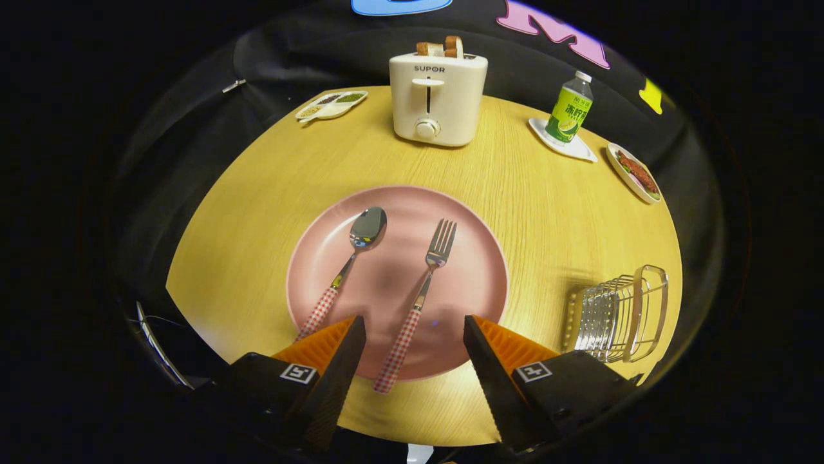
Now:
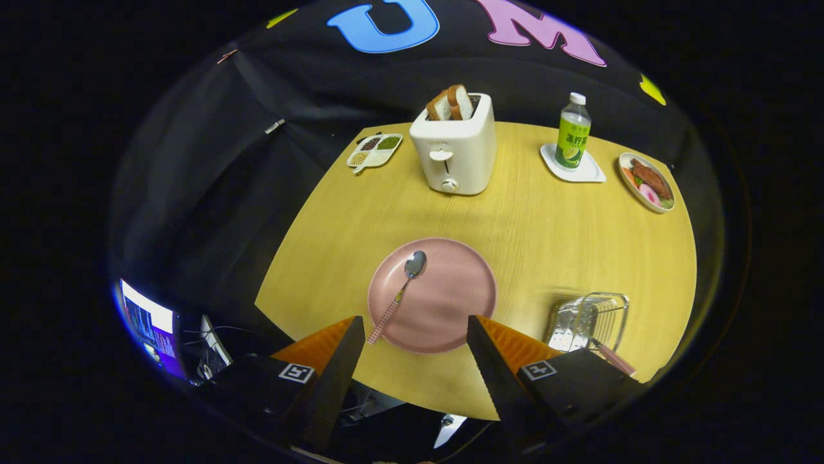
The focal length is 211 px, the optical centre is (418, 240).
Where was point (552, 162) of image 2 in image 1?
[542, 133]
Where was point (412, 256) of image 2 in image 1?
[364, 214]
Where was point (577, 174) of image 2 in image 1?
[569, 150]
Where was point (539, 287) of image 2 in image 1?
[550, 268]
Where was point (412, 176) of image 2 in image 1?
[374, 127]
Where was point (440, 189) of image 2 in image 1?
[410, 136]
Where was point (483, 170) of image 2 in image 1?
[473, 118]
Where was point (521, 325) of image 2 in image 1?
[533, 321]
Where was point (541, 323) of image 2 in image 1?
[557, 314]
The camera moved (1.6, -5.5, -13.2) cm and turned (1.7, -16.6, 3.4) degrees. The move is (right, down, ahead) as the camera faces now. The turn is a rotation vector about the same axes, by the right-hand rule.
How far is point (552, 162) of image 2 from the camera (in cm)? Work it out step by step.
Match in image 1: (542, 133)
Lens distortion: too large to triangulate
Depth ≈ 37.6 cm
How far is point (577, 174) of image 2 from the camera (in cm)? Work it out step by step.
Match in image 1: (569, 150)
Lens distortion: too large to triangulate
Depth ≈ 34.3 cm
